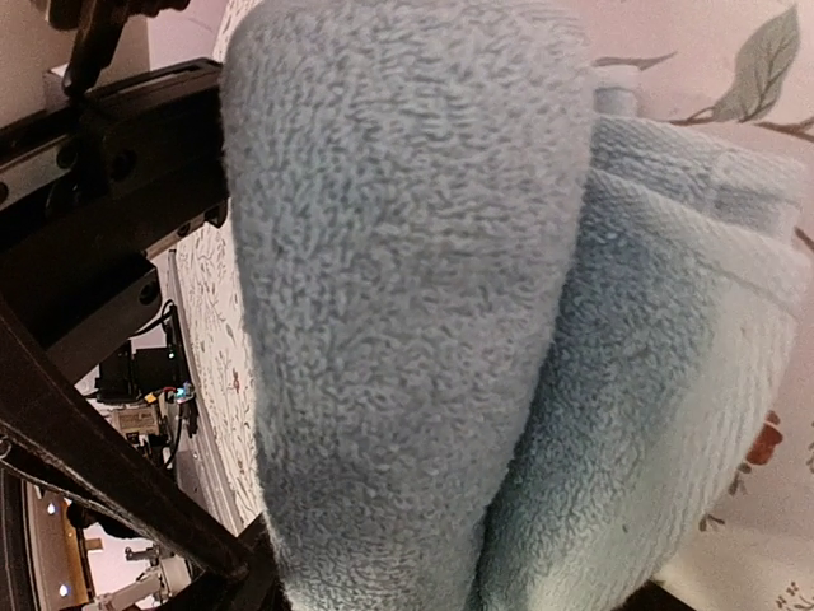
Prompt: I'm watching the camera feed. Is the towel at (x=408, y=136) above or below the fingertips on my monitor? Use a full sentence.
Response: The towel at (x=408, y=136) appears above the fingertips in the picture.

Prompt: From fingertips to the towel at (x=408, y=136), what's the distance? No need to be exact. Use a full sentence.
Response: The towel at (x=408, y=136) lies roughly 8 cm from the fingertips.

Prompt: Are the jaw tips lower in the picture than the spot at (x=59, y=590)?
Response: No.

